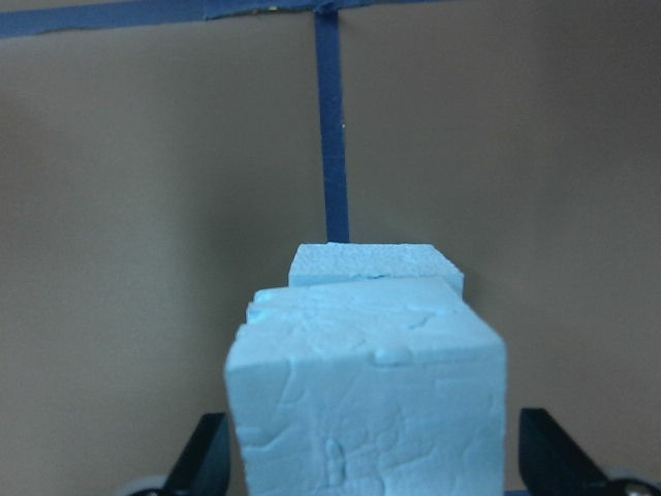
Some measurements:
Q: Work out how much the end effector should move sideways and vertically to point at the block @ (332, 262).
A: left: 0.013 m; up: 0.050 m
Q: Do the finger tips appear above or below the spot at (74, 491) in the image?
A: above
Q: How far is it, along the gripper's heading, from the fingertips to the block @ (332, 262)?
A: 0.023 m
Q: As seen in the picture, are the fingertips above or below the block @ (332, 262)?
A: below
